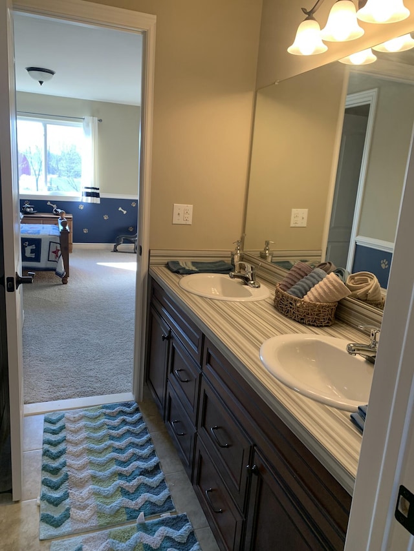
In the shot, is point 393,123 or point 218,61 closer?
point 393,123

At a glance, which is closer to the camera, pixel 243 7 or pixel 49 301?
pixel 243 7

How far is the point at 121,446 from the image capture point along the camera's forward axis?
6.81 feet

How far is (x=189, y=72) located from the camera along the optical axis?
7.32 feet

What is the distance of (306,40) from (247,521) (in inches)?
70.4

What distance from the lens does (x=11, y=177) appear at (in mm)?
1479

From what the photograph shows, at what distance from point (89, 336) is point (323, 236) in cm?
237

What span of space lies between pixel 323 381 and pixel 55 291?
13.4 feet

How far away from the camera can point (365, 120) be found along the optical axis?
1550mm

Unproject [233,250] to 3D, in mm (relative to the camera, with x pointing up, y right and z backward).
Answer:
(154, 168, -2547)

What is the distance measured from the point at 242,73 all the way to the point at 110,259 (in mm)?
4866

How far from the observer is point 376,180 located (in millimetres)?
1498

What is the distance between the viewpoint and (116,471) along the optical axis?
74.7 inches

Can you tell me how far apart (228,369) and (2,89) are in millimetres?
1224

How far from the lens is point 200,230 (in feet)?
8.09

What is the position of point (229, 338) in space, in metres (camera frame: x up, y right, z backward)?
(-0.21, 0.08, -1.39)

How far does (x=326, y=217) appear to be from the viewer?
5.92 ft

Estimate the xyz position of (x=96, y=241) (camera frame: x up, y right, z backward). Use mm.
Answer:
(653, -2114, -7766)

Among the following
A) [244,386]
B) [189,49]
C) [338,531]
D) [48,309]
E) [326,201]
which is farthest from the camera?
[48,309]

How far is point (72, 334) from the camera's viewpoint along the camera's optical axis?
3504mm

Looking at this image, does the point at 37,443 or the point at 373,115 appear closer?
the point at 373,115

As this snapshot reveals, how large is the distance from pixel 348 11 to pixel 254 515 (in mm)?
1711

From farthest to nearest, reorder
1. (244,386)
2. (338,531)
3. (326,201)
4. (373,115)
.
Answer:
(326,201) → (373,115) → (244,386) → (338,531)
